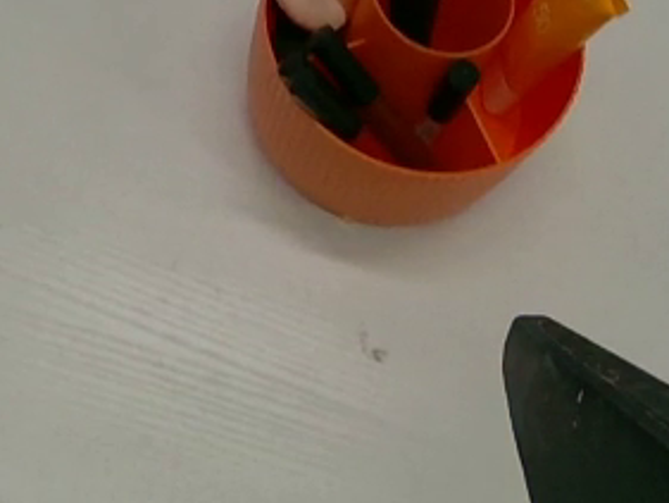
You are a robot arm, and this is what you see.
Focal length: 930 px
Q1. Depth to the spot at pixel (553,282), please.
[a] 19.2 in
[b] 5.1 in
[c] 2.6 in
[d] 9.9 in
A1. a

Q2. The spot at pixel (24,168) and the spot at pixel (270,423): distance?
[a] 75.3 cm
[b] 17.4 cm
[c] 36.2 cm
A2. b

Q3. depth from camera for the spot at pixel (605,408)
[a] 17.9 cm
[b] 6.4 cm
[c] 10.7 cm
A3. c

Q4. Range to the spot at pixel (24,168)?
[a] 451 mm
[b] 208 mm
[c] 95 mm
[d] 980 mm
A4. a

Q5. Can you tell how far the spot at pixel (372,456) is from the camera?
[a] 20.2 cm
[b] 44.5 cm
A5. b

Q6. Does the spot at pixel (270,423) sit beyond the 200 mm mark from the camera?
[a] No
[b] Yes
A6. b

